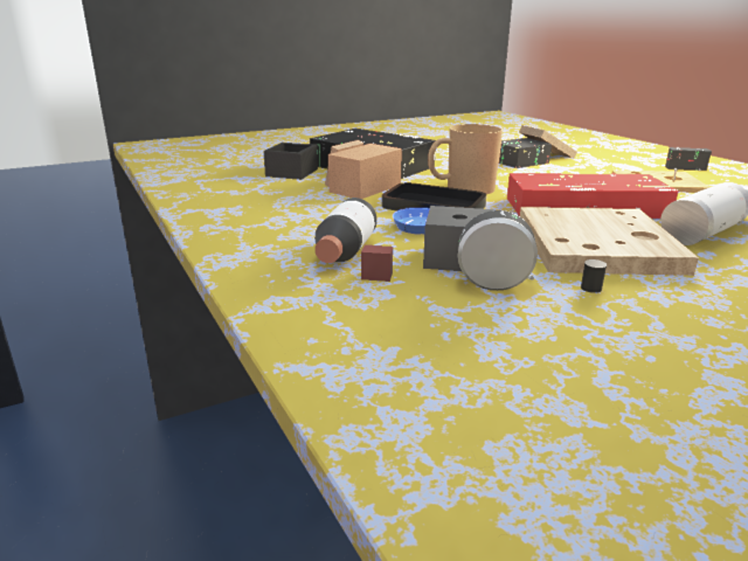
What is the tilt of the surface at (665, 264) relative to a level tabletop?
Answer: 90 degrees
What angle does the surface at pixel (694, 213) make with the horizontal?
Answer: 90 degrees
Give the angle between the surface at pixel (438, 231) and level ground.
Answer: 89 degrees
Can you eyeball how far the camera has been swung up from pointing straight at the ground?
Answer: 65 degrees
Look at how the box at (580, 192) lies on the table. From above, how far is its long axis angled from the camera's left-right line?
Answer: 0 degrees
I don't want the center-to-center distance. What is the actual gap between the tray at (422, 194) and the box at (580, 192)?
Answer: 4 cm
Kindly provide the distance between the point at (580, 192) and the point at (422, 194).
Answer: 25 cm
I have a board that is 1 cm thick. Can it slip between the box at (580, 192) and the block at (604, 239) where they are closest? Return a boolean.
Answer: True
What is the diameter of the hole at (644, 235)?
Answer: 3 cm
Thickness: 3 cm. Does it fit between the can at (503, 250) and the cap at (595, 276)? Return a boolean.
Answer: True
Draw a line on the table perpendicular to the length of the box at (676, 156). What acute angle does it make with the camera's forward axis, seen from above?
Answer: 8 degrees
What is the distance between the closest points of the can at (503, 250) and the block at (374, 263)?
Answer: 7 cm
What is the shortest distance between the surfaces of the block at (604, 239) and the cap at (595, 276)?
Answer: 3 cm
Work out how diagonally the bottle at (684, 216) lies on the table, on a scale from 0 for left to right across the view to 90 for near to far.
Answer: 39 degrees
